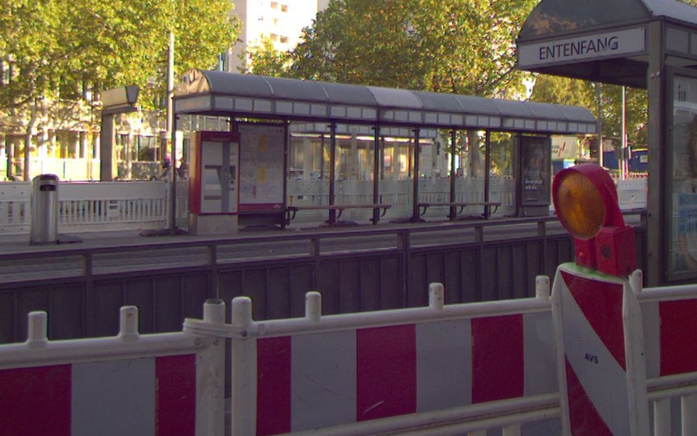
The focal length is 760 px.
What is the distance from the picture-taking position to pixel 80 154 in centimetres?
4969

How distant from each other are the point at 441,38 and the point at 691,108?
134ft

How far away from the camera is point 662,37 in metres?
6.87

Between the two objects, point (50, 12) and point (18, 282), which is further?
point (50, 12)

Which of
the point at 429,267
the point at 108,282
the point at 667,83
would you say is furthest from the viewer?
the point at 108,282

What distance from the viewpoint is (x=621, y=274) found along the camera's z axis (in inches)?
262

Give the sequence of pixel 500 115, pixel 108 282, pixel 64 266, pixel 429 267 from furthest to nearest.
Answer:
pixel 500 115
pixel 64 266
pixel 108 282
pixel 429 267

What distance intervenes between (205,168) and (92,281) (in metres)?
5.77

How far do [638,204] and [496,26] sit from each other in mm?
38308

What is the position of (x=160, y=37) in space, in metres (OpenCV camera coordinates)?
(-9.77, -8.98, 38.40)

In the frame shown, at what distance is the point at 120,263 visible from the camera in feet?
35.6

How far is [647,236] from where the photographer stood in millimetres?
6881

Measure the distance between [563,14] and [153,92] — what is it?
44.1 meters

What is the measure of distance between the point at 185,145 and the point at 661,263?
10079 mm

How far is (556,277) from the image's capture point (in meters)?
6.18

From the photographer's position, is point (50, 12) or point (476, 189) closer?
point (476, 189)

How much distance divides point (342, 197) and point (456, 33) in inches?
1057

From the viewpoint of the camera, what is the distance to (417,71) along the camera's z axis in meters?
45.9

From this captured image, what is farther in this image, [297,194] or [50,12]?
[50,12]

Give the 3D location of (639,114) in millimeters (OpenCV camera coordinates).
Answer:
(2666, -920, 6961)

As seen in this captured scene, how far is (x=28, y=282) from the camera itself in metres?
9.05

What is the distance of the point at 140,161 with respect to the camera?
180 feet

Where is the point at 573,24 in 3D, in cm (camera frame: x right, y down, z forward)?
(220, -182, 736)
